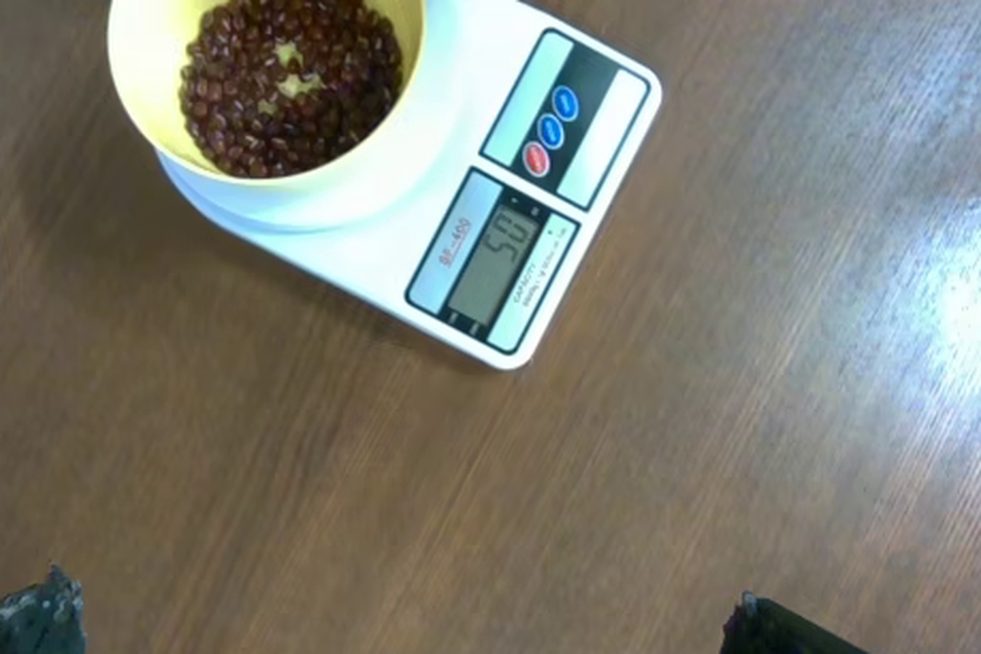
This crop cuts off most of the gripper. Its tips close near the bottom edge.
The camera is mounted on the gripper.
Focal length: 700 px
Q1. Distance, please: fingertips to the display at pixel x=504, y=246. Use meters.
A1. 0.236 m

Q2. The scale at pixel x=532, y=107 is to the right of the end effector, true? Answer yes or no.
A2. Yes

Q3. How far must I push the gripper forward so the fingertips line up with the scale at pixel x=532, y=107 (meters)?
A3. 0.262 m

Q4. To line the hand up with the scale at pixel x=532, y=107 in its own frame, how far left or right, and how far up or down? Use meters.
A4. 0.053 m right / 0.048 m up

